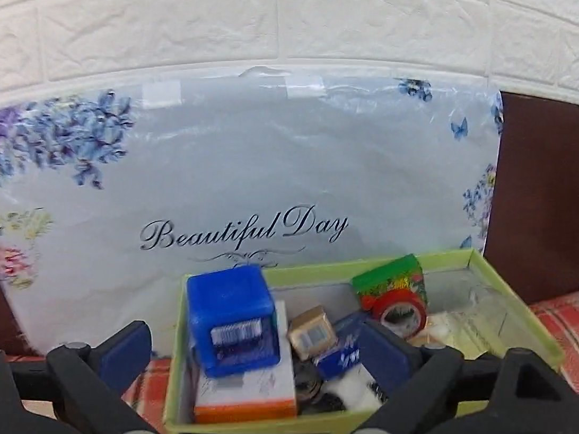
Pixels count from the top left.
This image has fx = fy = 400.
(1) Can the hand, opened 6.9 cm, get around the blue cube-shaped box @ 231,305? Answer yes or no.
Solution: yes
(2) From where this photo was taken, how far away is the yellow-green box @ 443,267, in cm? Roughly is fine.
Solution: approximately 35 cm
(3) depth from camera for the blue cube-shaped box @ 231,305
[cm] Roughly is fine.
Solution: approximately 25 cm
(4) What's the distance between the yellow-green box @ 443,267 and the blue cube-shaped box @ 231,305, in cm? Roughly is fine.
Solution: approximately 22 cm
